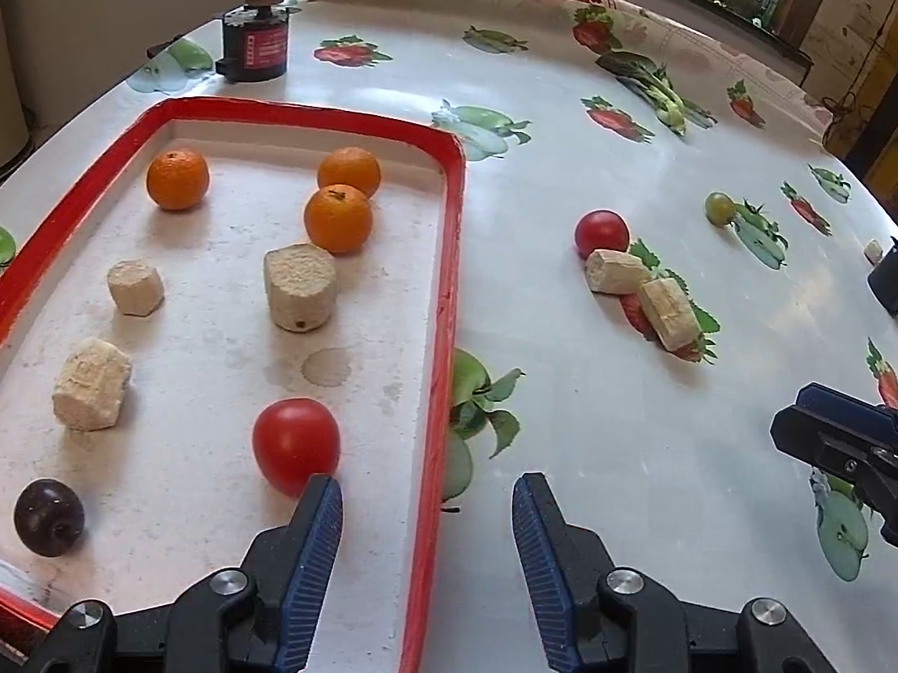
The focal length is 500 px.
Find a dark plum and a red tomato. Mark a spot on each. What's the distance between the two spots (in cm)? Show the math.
Dark plum: pixel (47, 512), depth ≈ 12.5 cm
Red tomato: pixel (295, 435), depth ≈ 15.9 cm
Gap across the image ≈ 8.7 cm
Depth gap = 15.9 − 12.5 = 3.4 cm
Total distance = √(gap across the image² + depth gap²) = √(8.7² + 3.4²) = 9.3 cm
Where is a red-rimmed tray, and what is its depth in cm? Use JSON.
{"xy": [173, 490], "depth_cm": 16.4}
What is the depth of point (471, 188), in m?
0.307
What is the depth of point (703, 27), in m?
1.021
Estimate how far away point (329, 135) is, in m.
0.295
